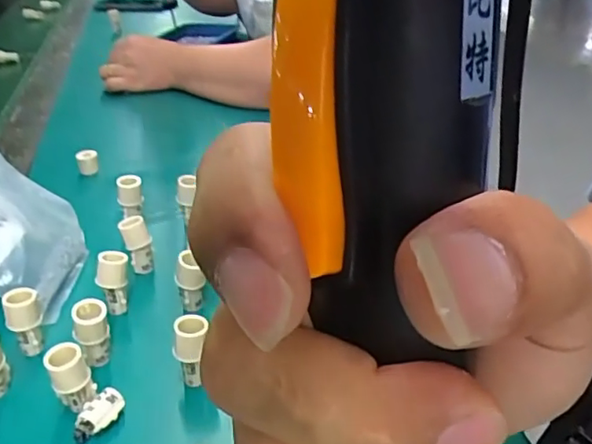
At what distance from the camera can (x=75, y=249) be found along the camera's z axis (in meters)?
0.43

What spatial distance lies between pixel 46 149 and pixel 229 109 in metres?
0.21

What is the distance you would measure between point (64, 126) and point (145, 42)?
16.4cm

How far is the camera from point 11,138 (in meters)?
0.65

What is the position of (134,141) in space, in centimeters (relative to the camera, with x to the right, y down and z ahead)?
(-18.4, -9.1, 65.0)

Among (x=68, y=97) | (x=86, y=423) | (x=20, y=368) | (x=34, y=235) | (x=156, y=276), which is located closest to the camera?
(x=86, y=423)

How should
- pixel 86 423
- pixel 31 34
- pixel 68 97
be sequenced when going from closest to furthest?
pixel 86 423 → pixel 68 97 → pixel 31 34

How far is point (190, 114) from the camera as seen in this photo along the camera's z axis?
69.9 centimetres

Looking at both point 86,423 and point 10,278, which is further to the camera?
point 10,278

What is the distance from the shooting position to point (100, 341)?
0.34m

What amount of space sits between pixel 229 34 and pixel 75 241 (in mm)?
666

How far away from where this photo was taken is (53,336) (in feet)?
1.25

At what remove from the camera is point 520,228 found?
3.33 inches

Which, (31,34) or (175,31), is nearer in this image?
(175,31)

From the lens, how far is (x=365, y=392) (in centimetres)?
9.1

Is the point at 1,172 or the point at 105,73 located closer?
the point at 1,172

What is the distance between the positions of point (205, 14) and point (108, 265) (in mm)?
741

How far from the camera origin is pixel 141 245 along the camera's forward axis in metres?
0.41

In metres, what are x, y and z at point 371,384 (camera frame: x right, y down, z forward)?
(0.012, 0.026, 0.092)

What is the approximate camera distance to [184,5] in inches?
38.33

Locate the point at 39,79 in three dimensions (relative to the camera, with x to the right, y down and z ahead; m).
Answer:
(-0.364, -0.202, 0.812)

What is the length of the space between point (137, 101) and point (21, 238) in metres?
0.40

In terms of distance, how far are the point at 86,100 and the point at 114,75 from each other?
49 millimetres
